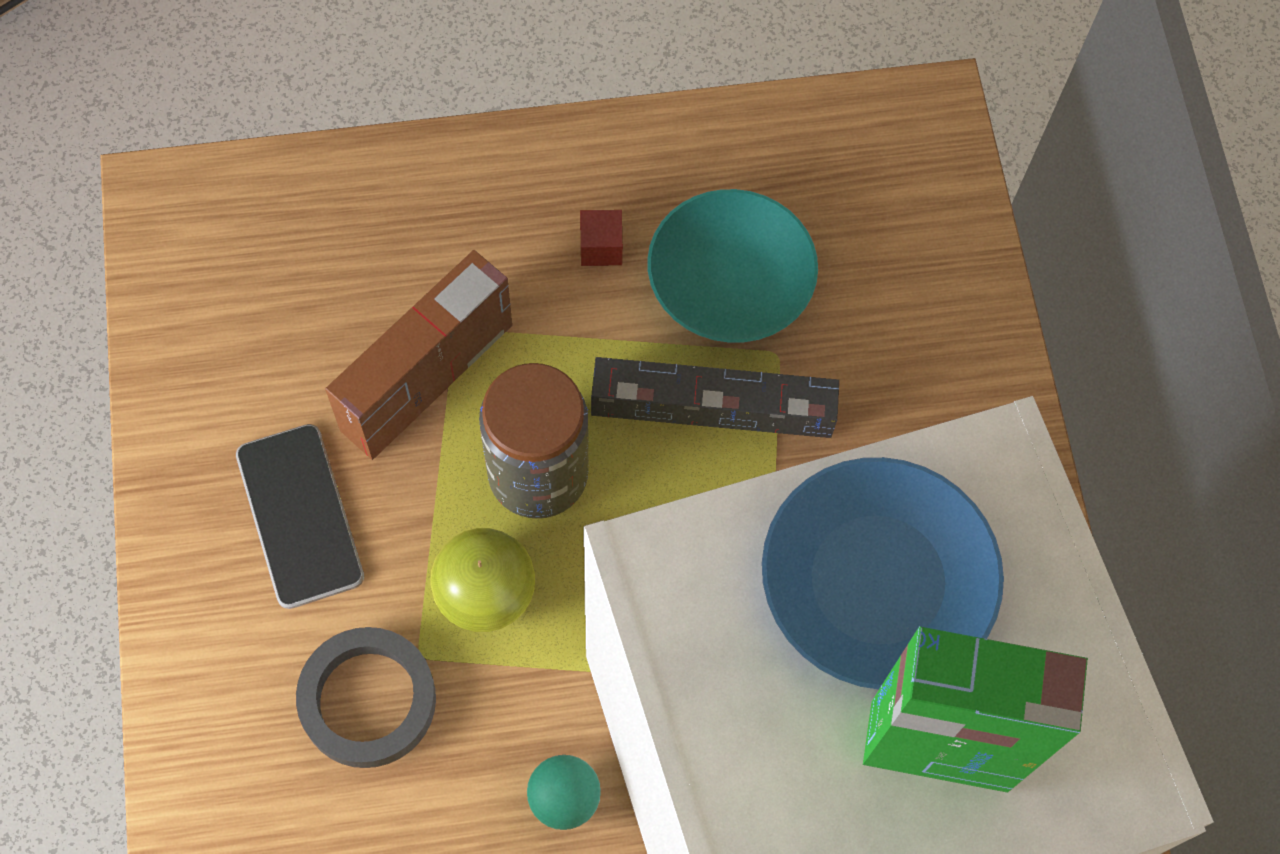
the phone located at (x=299, y=516)-the box located at (x=974, y=710) closer to camera - The box
farther object (the ball located at (x=563, y=792) | the plate located at (x=878, y=565)) - The ball
measured depth of the point at (x=55, y=317) - 2.55 m
